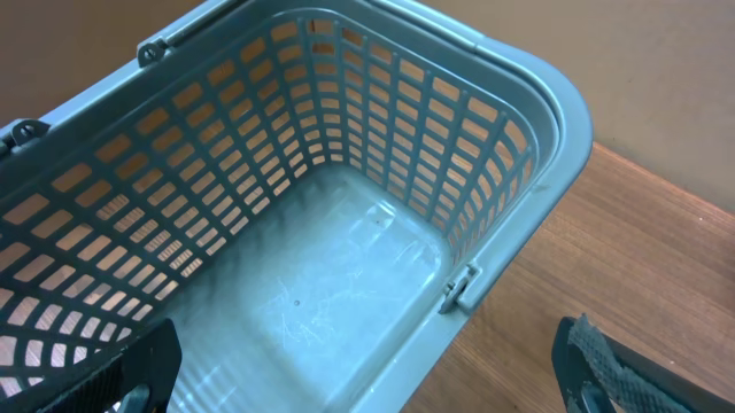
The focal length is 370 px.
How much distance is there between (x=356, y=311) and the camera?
1.425 feet

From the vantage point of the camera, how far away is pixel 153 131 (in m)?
0.315

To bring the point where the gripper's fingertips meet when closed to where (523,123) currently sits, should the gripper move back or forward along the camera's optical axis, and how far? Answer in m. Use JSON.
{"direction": "forward", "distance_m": 0.169}

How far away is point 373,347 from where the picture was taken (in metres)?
0.416

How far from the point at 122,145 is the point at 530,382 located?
1.521 ft

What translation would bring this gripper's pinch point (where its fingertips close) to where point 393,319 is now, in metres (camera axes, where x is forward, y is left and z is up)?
(0.334, -0.030, -0.096)

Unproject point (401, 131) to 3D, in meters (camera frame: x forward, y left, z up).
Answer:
(0.385, -0.034, 0.079)

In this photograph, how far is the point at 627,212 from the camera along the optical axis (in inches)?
19.69

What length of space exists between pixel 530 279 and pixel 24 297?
1.684ft

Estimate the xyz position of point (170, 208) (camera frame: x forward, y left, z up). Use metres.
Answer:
(0.392, 0.209, -0.001)

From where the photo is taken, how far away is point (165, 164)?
0.340 m

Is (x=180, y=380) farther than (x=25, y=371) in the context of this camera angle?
Yes

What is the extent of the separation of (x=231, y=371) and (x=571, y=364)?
402 mm

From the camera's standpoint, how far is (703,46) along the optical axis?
0.402m

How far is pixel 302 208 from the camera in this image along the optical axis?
49.3 cm

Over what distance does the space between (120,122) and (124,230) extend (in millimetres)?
114

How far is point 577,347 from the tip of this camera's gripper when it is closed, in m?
0.050

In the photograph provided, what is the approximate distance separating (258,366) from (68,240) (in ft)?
0.736

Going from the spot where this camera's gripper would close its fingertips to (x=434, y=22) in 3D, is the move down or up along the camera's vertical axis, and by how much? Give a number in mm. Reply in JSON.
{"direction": "up", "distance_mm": 173}

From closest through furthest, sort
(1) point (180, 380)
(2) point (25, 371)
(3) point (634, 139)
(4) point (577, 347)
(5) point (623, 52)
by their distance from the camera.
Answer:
(4) point (577, 347) < (2) point (25, 371) < (1) point (180, 380) < (5) point (623, 52) < (3) point (634, 139)

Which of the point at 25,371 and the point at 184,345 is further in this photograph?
the point at 184,345

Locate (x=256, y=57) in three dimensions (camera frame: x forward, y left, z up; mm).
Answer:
(351, 105, 141)

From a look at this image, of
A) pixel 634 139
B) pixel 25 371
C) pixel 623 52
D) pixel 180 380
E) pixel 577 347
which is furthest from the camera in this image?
pixel 634 139

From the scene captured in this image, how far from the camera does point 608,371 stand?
74 mm

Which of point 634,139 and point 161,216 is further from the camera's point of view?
point 634,139

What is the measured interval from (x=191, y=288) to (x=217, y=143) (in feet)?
0.615

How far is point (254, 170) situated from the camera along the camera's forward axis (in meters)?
0.431
